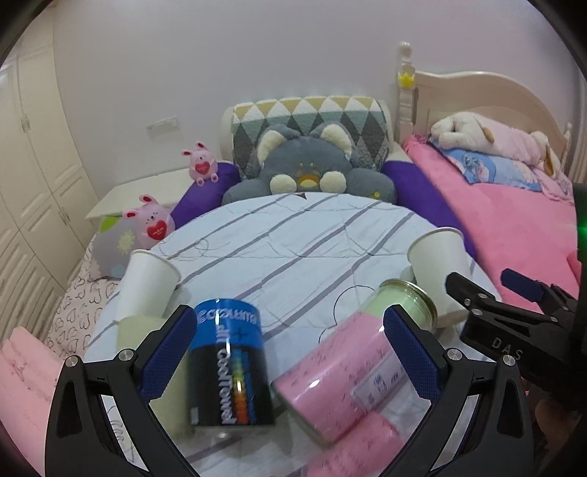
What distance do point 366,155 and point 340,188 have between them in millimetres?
229

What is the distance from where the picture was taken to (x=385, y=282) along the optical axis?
7.03 inches

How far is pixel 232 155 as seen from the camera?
2.956 ft

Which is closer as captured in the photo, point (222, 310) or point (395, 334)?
point (395, 334)

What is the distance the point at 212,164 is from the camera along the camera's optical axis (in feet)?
2.52

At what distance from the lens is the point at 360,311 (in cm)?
16.2

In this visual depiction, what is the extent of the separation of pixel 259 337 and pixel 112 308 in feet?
0.77

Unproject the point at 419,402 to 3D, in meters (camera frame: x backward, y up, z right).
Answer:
(-0.134, -0.139, 0.114)

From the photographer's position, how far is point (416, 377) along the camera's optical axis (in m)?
0.07

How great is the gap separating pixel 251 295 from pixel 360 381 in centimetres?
15.6

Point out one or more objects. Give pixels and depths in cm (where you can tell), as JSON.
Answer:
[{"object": "striped quilt", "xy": [294, 235], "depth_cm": 30.8}, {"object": "glass jar", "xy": [349, 367]}, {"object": "grey plush cushion", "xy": [312, 169], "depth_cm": 75.5}]

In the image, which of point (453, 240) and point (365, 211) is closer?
point (453, 240)

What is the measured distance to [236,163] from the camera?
905 mm

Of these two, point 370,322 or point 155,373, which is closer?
point 155,373

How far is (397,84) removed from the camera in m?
0.77

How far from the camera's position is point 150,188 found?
3.610 ft

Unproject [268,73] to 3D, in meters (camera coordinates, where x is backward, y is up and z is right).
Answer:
(-0.813, 0.754, -0.090)

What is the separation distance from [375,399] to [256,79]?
3.694 ft
